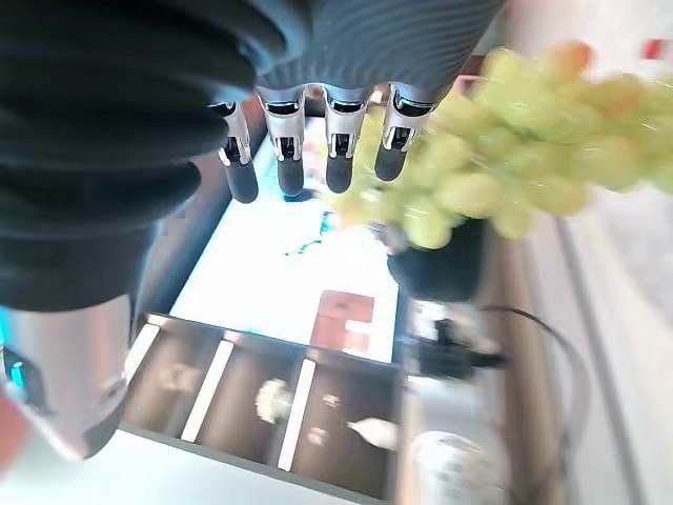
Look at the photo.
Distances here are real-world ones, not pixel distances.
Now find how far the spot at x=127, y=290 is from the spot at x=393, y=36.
roughly 3.1 inches
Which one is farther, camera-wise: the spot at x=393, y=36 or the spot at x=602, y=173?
The spot at x=602, y=173, by depth.
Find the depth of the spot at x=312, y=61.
I'd say 3.3 inches.
